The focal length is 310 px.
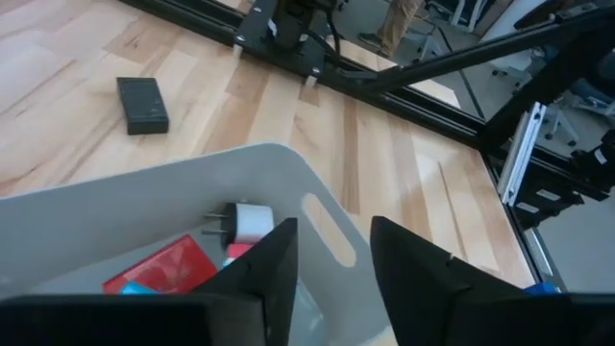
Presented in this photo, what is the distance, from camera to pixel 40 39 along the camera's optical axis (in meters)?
0.305

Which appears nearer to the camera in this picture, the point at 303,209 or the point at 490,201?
the point at 303,209

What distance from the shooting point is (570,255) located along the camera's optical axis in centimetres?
202.2

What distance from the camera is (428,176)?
41.6cm

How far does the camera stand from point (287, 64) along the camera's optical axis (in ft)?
1.376

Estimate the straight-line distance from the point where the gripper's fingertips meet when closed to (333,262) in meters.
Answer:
0.115

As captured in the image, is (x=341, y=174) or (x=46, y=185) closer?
(x=46, y=185)

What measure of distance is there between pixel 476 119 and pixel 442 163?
158 millimetres

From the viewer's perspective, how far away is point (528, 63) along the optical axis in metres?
3.674

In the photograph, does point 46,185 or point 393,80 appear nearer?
point 46,185

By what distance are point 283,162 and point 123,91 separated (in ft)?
0.587

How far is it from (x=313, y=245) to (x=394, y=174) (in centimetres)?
19.8

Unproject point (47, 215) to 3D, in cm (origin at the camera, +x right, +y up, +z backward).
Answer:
(-12.7, -1.9, -14.9)

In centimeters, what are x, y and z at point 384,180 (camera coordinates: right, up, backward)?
(9.1, -0.5, -37.6)

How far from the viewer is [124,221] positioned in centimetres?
18.6

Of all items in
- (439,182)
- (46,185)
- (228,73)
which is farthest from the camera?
(439,182)

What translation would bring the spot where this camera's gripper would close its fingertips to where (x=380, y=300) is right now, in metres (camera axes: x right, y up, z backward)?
(0.031, -0.054, -0.073)

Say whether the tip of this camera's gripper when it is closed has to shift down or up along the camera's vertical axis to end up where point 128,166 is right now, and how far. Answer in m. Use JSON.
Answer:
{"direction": "up", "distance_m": 0.027}

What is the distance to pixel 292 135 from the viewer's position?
0.360 metres

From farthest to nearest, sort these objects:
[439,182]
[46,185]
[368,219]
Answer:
1. [439,182]
2. [368,219]
3. [46,185]

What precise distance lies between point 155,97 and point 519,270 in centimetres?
44.3

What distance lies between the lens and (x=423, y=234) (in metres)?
0.340

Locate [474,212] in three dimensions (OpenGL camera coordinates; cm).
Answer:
(21.5, -4.8, -40.4)

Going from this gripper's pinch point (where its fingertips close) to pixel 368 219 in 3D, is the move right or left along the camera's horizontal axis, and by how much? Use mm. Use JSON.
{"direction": "right", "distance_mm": 51}

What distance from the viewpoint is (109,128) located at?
0.890ft

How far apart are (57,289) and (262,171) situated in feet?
0.470

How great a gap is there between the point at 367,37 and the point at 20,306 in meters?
3.139
